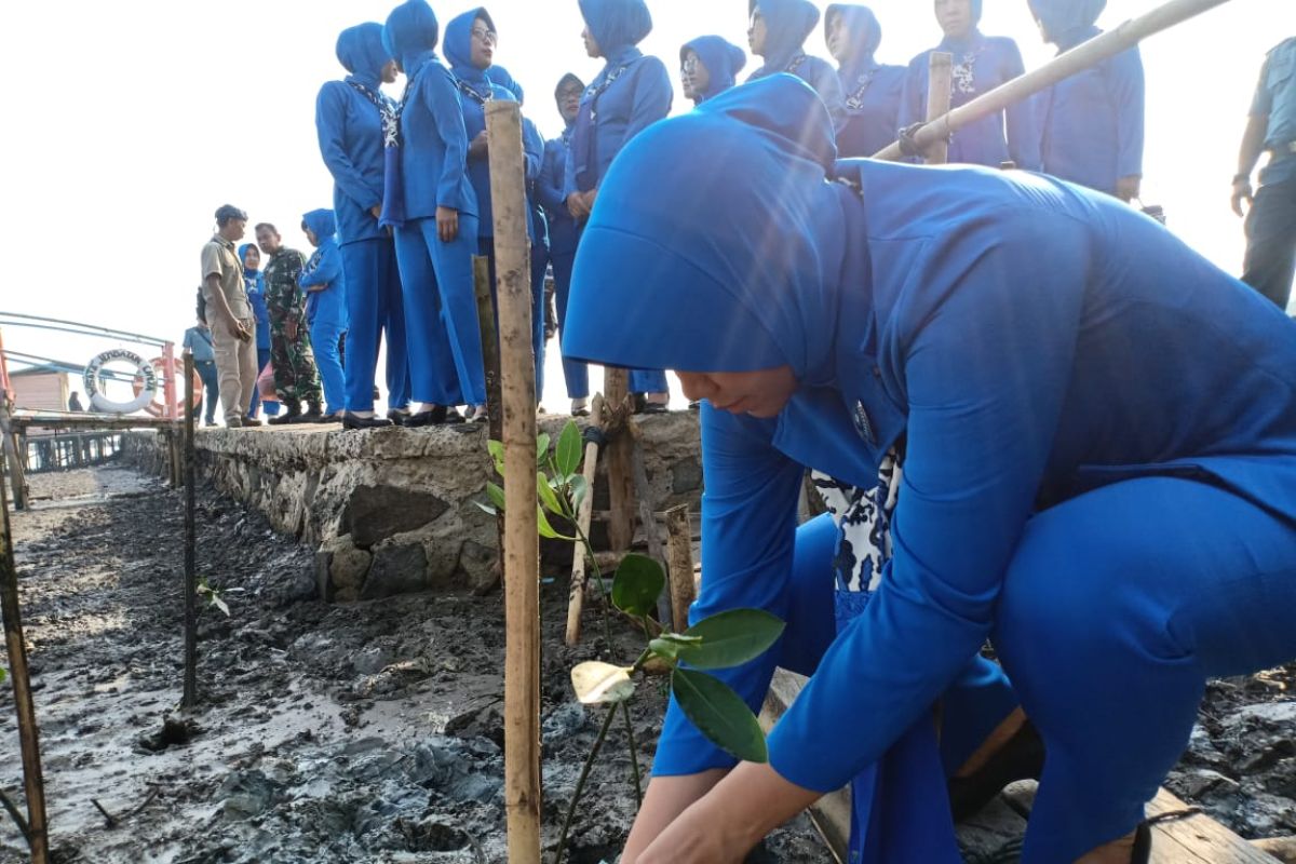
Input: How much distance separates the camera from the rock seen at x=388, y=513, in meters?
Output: It's roughly 3.4 m from the lens.
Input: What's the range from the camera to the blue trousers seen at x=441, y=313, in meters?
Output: Estimated at 3.6 m.
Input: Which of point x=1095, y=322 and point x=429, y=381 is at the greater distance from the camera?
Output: Point x=429, y=381, I'd say.
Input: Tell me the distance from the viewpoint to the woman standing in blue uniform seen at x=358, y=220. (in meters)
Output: Depth: 3.8 m.
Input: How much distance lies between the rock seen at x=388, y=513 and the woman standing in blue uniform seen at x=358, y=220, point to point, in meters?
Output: About 1.2 m apart.
